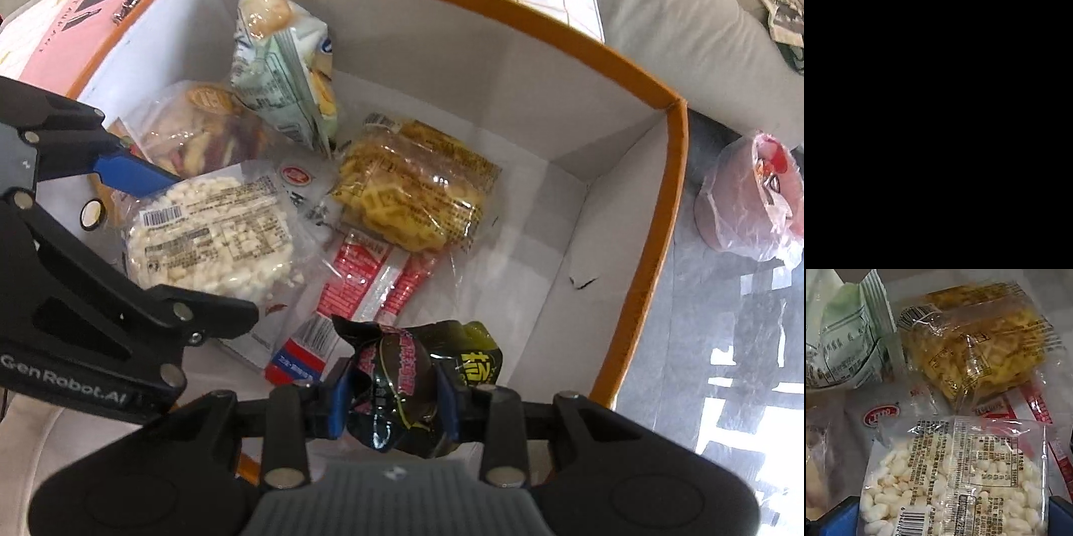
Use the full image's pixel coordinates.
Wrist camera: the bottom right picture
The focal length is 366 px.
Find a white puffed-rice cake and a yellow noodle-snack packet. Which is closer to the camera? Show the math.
White puffed-rice cake: at (953, 505), depth ≈ 13.1 cm
Yellow noodle-snack packet: at (982, 340), depth ≈ 21.0 cm
Comparison: 13.1 < 21.0
Closer to the camera: white puffed-rice cake
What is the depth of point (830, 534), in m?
0.105
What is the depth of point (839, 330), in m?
0.152
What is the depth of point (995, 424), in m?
0.153
